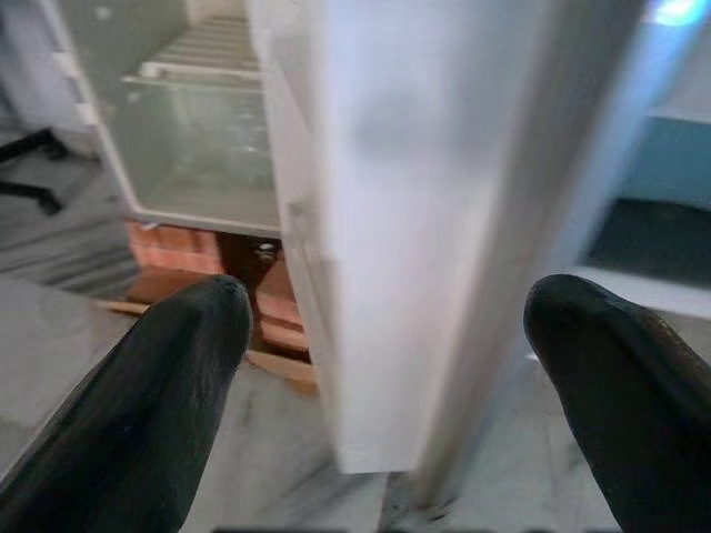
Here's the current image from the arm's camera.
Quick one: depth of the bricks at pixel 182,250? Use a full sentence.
In camera coordinates, the bricks at pixel 182,250 have a depth of 94.1 cm.
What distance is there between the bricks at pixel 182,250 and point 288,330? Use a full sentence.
From the bricks at pixel 182,250 to point 288,330 it is 30.3 cm.
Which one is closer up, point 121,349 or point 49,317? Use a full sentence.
For point 121,349 versus point 49,317, closer to the camera is point 121,349.
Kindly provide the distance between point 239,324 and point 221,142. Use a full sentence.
The segment joining point 239,324 and point 221,142 has a length of 83.0 cm.
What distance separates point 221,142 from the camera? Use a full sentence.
The distance from the camera to point 221,142 comes out to 85.5 cm.
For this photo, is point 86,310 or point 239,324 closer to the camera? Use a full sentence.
In the depth comparison of point 86,310 and point 239,324, the closer one is point 239,324.
